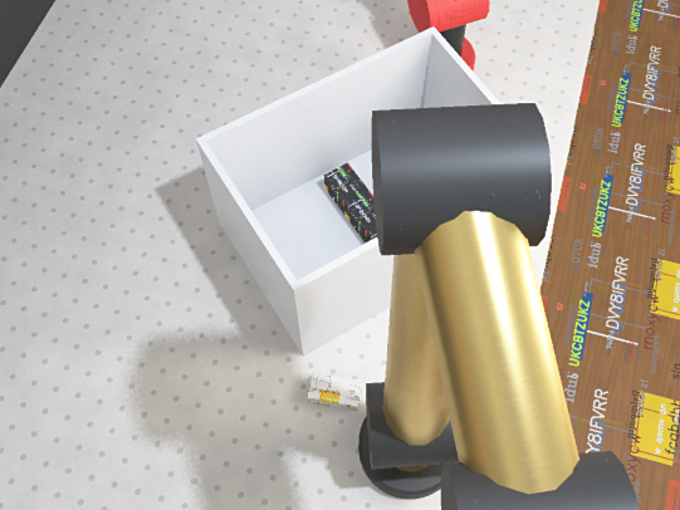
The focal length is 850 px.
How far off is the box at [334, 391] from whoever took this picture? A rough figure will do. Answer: About 117 cm
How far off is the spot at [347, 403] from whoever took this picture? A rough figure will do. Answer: About 116 cm
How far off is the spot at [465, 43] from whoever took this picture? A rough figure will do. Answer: About 144 cm
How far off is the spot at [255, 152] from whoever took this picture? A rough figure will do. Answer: About 120 cm
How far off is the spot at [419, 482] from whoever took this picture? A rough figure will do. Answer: About 109 cm
